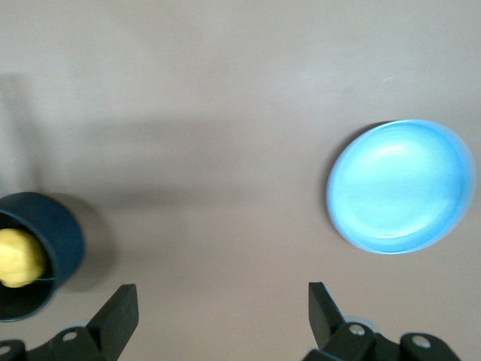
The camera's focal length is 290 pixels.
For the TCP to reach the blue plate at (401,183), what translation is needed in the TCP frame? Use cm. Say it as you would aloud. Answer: twenty-five centimetres to the right, three centimetres up, twenty-six centimetres forward
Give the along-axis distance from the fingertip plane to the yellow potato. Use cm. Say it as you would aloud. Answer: twenty-five centimetres
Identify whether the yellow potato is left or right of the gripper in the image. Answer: left
